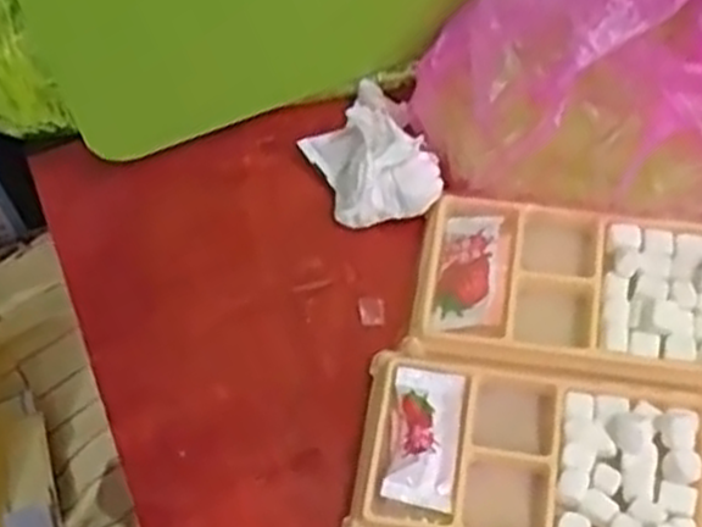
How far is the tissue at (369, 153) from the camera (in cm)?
41.8
